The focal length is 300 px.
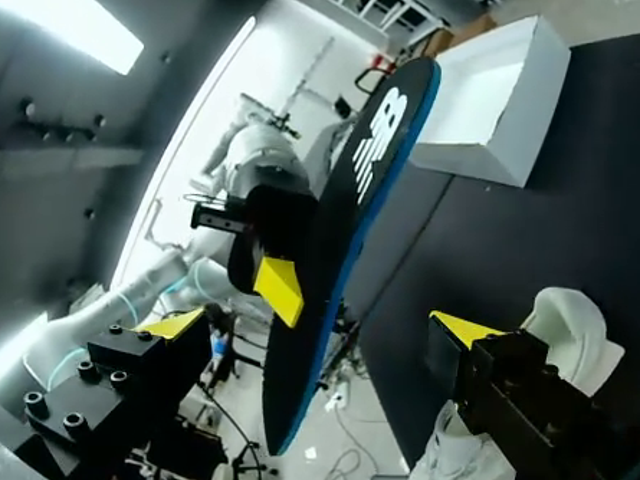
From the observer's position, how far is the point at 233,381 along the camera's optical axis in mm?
4082

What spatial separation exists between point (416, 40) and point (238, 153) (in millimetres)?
5174

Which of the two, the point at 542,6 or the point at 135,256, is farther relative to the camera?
the point at 135,256

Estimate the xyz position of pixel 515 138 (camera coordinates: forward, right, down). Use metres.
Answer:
(0.344, 0.274, -0.134)

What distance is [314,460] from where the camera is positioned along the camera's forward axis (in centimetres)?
160.4

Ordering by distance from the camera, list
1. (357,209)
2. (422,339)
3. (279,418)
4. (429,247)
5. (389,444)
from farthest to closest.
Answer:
(389,444) → (429,247) → (422,339) → (279,418) → (357,209)

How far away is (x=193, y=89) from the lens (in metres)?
3.960

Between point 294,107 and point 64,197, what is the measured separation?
3.421 m

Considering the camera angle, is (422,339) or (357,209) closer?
(357,209)

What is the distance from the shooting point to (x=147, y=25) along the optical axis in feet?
8.658

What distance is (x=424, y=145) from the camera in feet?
1.686

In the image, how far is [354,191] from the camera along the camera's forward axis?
0.452 ft

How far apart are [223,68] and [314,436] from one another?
4.929m

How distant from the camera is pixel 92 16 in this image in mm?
986

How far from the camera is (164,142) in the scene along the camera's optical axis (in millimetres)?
4097

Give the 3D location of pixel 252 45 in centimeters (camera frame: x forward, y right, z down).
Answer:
(417.6, -112.7, -317.0)

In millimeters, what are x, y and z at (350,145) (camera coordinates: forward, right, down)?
(162, 17, -52)

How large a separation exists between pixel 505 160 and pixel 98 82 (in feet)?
12.335

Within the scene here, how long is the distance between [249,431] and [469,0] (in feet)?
17.191

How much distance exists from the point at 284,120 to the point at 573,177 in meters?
1.517

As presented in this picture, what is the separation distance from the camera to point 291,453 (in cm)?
185.6

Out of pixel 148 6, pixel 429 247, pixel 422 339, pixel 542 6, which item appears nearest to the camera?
pixel 422 339

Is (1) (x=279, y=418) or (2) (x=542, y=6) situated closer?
(1) (x=279, y=418)
